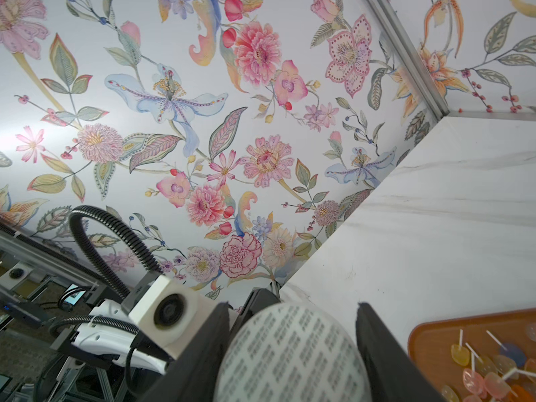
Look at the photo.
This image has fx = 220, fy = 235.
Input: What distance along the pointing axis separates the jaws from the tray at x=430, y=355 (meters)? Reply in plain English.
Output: The approach depth from the fingertips to the tray at x=430, y=355 is about 0.142 meters.
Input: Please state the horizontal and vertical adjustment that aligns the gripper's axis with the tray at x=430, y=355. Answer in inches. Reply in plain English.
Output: The sideways and vertical offset from the gripper's axis to the tray at x=430, y=355 is 8.2 inches right and 10.7 inches down.
